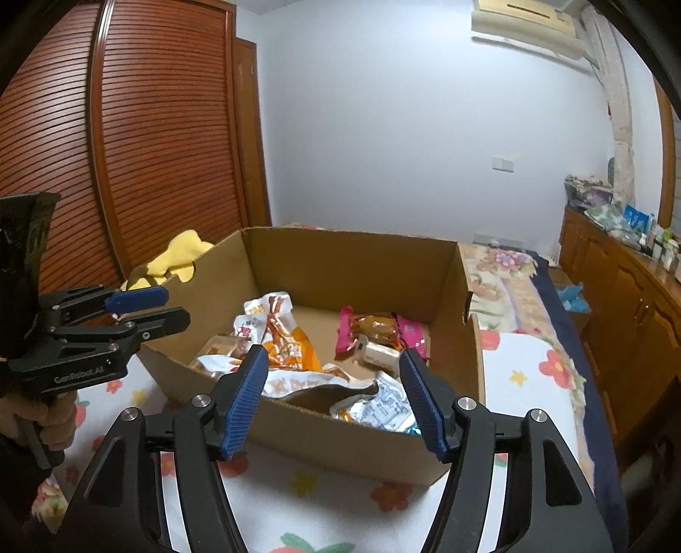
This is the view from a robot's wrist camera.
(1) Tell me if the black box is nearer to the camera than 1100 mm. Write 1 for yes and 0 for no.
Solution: no black box in this image
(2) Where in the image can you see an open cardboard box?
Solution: (353,267)
